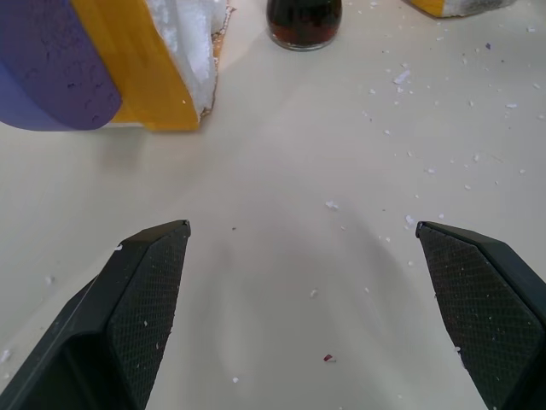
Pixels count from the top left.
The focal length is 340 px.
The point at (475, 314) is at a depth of 74 millimetres.
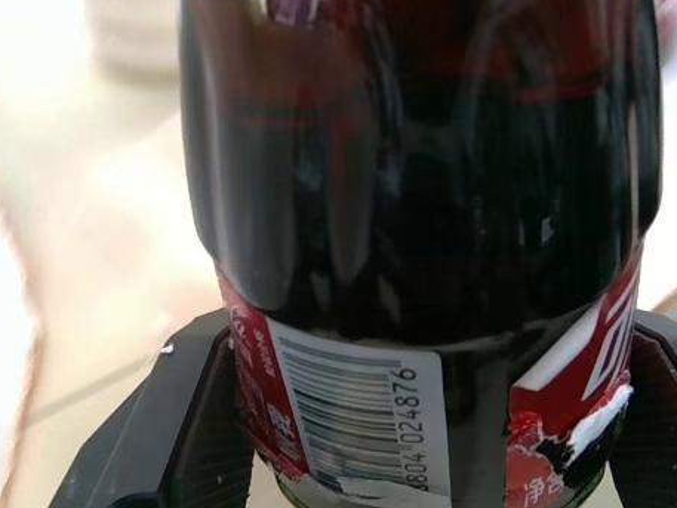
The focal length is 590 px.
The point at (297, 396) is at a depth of 62 millimetres.
